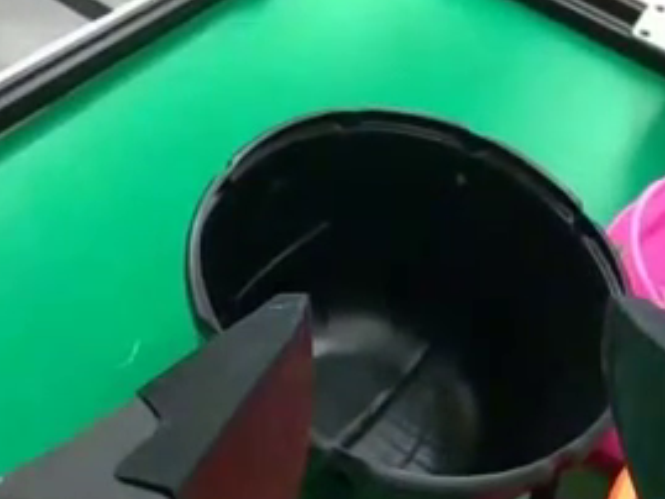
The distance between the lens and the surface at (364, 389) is 417 mm.
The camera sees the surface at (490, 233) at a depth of 381 mm.
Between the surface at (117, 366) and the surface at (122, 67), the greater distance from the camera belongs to the surface at (122, 67).
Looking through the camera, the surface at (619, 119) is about 617 mm away.
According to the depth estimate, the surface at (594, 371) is 314 mm from the camera.
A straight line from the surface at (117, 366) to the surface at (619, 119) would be 423 mm long.
